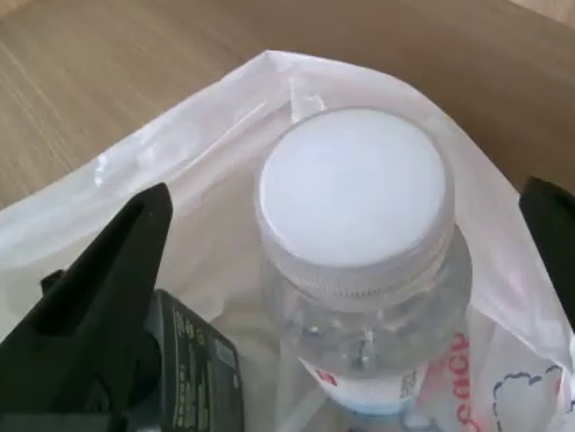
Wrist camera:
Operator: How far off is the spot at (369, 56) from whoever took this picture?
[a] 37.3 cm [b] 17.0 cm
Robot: a
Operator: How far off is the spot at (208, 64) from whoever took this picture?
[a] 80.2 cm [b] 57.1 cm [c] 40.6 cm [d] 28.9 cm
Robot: c
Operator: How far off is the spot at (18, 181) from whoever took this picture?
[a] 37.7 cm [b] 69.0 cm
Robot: a
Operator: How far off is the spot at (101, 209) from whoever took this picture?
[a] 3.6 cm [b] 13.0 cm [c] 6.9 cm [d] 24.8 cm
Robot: d
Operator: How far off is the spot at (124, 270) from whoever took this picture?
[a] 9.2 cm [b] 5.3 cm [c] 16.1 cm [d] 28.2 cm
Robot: a
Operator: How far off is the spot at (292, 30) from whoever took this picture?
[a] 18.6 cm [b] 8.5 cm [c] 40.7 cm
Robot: c
